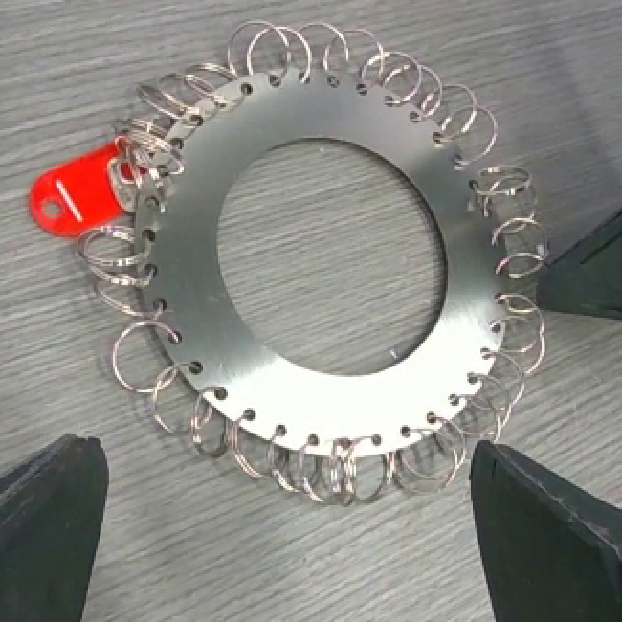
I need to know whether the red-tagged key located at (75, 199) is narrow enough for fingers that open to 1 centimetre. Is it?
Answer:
No.
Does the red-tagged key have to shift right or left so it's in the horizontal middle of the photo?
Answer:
Right.
